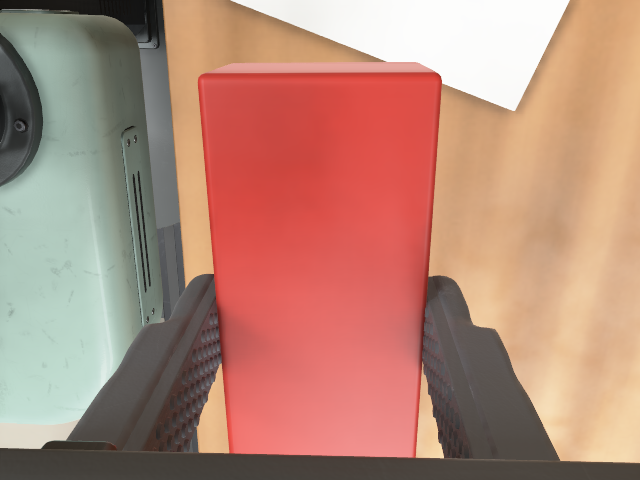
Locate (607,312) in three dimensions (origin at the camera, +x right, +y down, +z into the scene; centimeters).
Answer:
(17.2, 4.3, 33.0)

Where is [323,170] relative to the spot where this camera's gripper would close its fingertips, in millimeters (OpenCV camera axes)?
(0, -36, -34)

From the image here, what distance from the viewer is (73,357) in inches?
12.79

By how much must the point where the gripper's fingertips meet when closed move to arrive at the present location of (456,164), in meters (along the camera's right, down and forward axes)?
(0.074, -0.061, 0.139)

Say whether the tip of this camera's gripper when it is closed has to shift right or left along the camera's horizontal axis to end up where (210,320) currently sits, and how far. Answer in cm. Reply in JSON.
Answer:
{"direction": "left", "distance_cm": 2.9}

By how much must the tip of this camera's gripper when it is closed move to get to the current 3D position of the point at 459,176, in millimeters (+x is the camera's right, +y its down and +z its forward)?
(76, -54, 141)

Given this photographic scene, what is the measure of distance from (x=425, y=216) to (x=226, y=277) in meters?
0.052

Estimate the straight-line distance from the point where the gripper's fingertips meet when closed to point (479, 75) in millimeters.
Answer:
172

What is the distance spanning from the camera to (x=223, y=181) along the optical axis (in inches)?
5.17

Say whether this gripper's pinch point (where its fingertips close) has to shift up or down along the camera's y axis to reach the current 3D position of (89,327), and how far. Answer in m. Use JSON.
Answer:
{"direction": "down", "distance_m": 0.031}

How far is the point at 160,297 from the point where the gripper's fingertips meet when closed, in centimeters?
25.0

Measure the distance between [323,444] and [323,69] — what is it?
10.3 cm

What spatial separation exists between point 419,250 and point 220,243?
0.162 feet

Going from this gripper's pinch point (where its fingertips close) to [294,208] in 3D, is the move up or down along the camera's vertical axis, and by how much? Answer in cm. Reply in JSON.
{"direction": "up", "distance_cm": 2.7}

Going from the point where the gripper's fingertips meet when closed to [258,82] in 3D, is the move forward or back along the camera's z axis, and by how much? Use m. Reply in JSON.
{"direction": "back", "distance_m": 0.040}

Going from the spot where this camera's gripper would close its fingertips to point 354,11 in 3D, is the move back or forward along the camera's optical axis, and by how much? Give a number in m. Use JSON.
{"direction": "forward", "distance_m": 0.106}

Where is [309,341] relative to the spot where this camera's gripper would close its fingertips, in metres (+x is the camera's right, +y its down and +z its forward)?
(-0.004, 0.008, -0.016)

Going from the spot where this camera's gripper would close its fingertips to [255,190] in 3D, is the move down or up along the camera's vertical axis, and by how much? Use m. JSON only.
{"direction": "up", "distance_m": 0.031}

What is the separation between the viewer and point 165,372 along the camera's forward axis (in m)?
0.115

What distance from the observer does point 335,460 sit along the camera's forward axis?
0.073m
